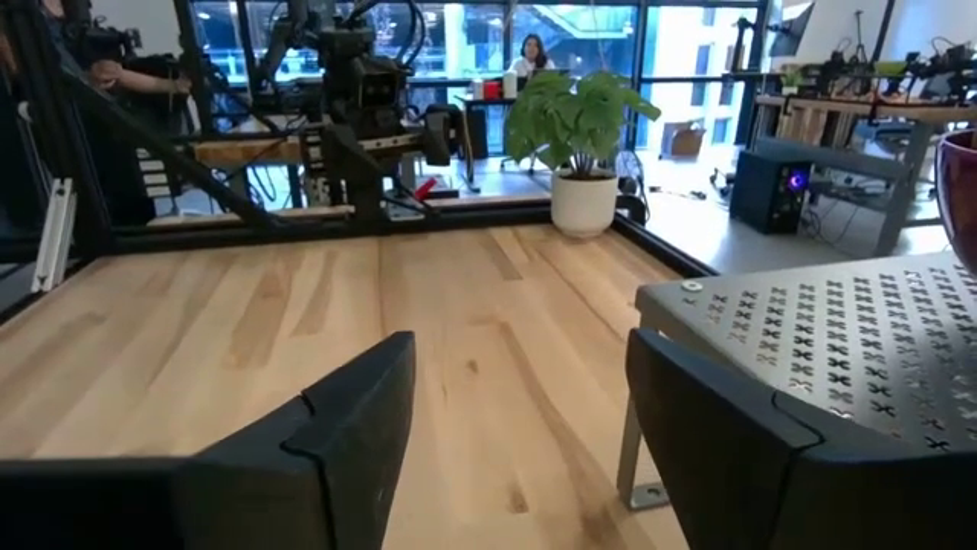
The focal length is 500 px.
The lateral move that lines the hand up with the dark red bowl located at column 948, row 188 is 15 centimetres to the right.
Along the gripper's pointing direction, the dark red bowl located at column 948, row 188 lies ahead of the fingertips by 8 centimetres.
To bring the jaws onto the dark red bowl located at column 948, row 188 vertically in the wrist view, the gripper should travel 2 centimetres up.
